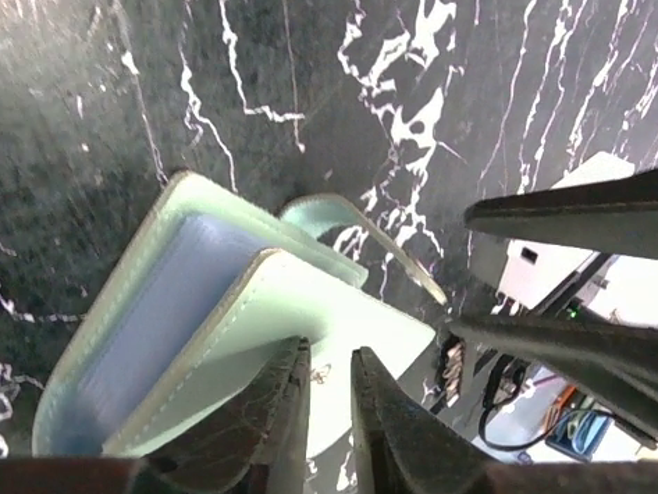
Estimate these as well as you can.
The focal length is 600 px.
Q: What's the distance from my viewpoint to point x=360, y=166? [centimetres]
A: The z-distance from the camera to point x=360, y=166 is 19.3 centimetres.
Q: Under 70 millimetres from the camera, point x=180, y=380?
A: No.
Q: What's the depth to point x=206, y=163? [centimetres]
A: The camera is separated from point x=206, y=163 by 14.4 centimetres.
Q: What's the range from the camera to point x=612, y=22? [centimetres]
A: The camera sees point x=612, y=22 at a depth of 29.3 centimetres.
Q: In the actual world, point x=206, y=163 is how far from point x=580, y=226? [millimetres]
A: A string stretched from point x=206, y=163 to point x=580, y=226 would measure 100 millimetres.
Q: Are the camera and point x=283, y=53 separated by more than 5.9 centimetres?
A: Yes.
